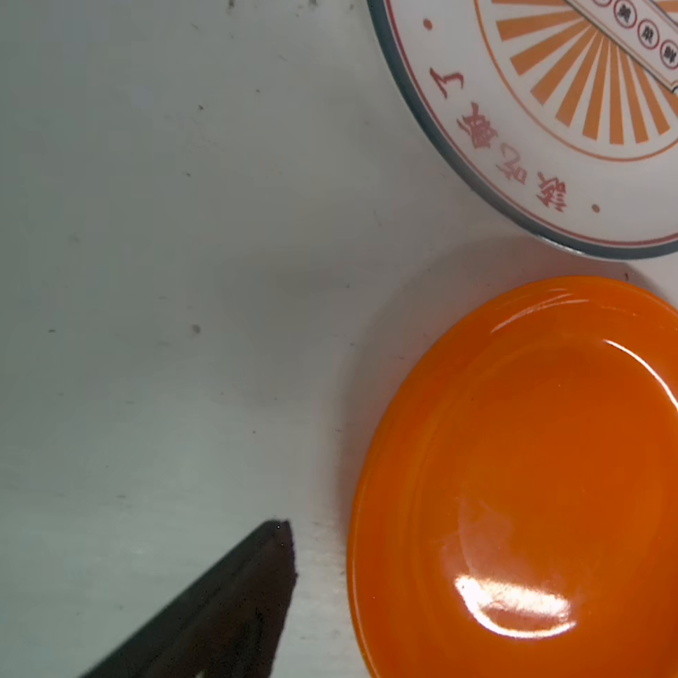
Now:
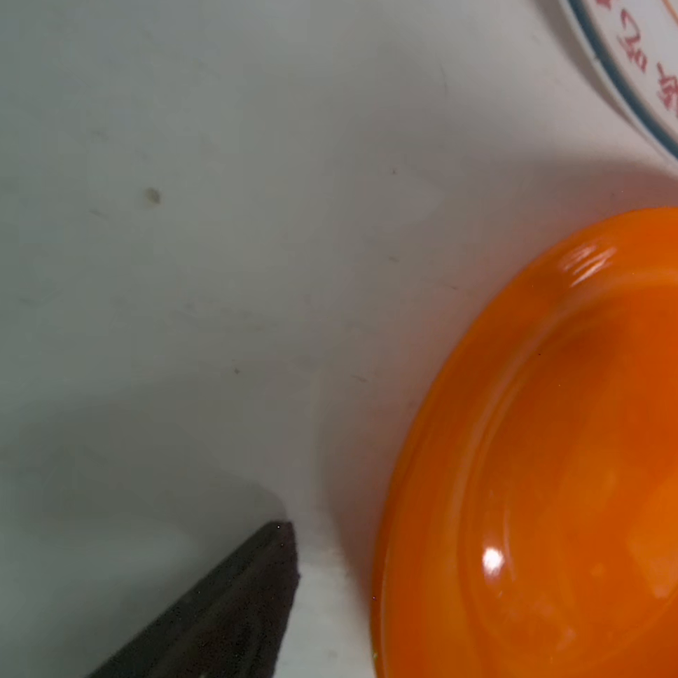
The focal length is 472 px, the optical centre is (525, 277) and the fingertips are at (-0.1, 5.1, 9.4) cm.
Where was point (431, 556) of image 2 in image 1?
[393, 557]
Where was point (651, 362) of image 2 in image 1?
[570, 400]
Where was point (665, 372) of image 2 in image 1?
[586, 407]
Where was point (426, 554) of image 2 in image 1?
[388, 555]
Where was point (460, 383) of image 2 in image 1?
[403, 426]
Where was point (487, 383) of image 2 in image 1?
[426, 425]
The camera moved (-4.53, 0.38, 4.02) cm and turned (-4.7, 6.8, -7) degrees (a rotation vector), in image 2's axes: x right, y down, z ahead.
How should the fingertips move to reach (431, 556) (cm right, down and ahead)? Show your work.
In image 1: (393, 557)
Lens distortion: small
Corrected for the turn = (393, 557) rotated by (4.7, -6.8, 7) degrees = (306, 497)
Disparity in x = 306 - 431 = -125 px
Pixels from centre = 306 - 525 = -219 px
Depth = (focal length * move right - pixels from centre * move ahead) / disparity = (472 * (-4.53) - (-219) * 4.02) / (-125) = (-2138.16 - (-880.38)) / (-125) = -1257.78 / (-125) = 10.1 cm
Right of the camera ~ -2.0 cm
Down from the camera ~ 5.6 cm
From the fingertips = (right, down, depth) - fingertips = (-2.0, 5.6, 10.1) - (-0.1, 5.1, 9.4) = (-1.9, 0.5, 0.7) cm
Is that point where the fingertips would close? yes
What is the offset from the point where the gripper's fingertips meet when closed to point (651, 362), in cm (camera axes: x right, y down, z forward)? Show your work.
In image 1: (570, 400)
Lens distortion: small
Corrected for the turn = (570, 400) rotated by (4.7, -6.8, 7) degrees = (501, 360)
Disparity in x = 501 - 651 = -150 px
Pixels from centre = 501 - 525 = -24 px
Depth = (focal length * move right - pixels from centre * move ahead) / disparity = (472 * (-4.53) - (-24) * 4.02) / (-150) = (-2138.16 - (-96.48)) / (-150) = -2041.68 / (-150) = 13.6 cm
Right of the camera ~ 3.6 cm
Down from the camera ~ 2.3 cm
From the fingertips = (right, down, depth) - fingertips = (3.6, 2.3, 13.6) - (-0.1, 5.1, 9.4) = (3.7, -2.8, 4.2) cm
Is that point where the fingertips would close? no
